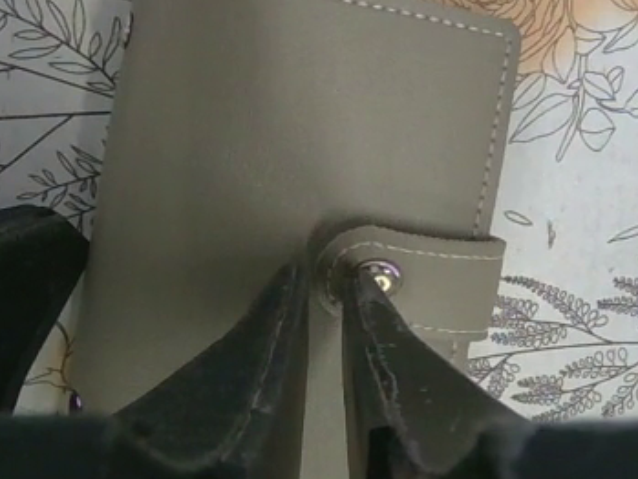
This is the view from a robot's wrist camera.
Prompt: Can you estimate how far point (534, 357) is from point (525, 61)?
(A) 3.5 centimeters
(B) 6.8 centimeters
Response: B

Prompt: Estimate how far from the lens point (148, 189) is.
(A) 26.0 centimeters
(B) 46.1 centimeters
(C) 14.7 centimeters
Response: C

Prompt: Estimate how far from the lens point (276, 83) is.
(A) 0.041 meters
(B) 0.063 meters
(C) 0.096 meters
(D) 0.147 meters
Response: D

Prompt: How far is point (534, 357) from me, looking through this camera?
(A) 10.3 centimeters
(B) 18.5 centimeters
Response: B

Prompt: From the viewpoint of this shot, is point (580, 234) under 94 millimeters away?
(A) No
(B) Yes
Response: A

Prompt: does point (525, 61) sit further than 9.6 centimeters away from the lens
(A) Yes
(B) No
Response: A

